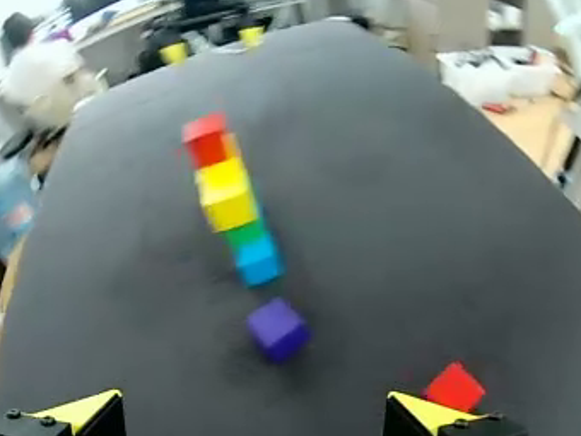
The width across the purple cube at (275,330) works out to 4 centimeters.
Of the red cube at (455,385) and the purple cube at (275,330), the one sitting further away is the purple cube.
